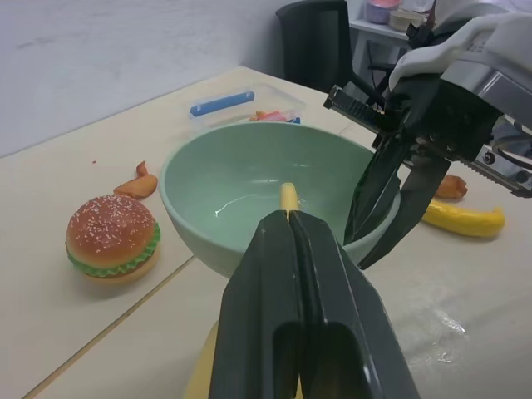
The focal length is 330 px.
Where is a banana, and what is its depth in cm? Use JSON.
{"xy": [471, 224], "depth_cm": 39.5}
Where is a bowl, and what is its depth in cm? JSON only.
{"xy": [220, 183], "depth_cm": 20.9}
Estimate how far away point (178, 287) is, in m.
0.330
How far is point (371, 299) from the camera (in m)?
0.062
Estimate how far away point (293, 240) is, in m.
0.075
